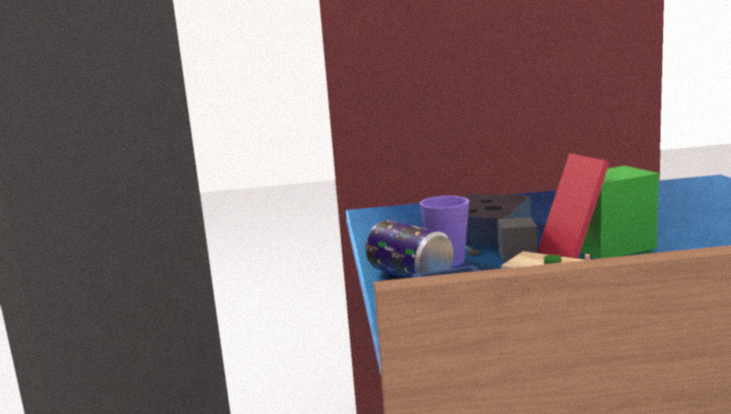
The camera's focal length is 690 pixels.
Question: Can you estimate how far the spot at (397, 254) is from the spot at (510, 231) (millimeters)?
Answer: 183 mm

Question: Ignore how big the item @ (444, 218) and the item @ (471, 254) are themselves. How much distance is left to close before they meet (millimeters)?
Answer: 16 mm

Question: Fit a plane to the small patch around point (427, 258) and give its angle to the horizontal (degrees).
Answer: 90 degrees

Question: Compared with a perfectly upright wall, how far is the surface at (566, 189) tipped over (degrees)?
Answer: 22 degrees

